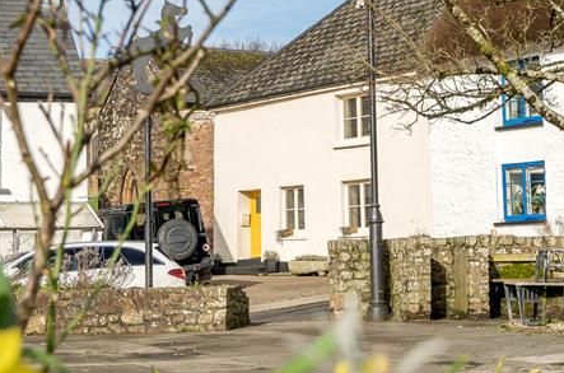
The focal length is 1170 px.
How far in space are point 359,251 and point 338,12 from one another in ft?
54.2

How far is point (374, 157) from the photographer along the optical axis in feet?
54.4

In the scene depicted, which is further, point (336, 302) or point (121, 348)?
point (336, 302)

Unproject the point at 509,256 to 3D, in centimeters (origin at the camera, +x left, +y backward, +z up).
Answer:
(-322, -1649, -99)

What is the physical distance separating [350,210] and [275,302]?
27.5 ft

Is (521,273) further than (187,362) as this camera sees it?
Yes

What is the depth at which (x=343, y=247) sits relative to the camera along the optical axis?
17.0 m

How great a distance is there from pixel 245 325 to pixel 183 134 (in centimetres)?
1404

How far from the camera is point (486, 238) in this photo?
16.4 m

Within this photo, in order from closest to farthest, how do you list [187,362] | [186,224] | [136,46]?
[136,46] → [187,362] → [186,224]

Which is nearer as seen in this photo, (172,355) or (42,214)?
(42,214)

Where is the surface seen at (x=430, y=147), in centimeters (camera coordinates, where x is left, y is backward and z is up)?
(-339, -2655, 90)

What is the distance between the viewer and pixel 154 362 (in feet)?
37.8

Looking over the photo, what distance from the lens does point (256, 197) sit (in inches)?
1300

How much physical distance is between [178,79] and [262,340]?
12.0m

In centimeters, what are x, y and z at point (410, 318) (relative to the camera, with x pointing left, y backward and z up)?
(-176, -1608, -181)

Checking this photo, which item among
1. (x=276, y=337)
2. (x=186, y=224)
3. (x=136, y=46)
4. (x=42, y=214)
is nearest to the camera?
(x=42, y=214)

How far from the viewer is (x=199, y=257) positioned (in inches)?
984

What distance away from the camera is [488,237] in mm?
16581

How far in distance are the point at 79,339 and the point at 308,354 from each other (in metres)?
14.0

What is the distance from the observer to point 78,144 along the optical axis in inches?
71.8

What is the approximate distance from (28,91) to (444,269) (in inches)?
414

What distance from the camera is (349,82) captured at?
28.4 m
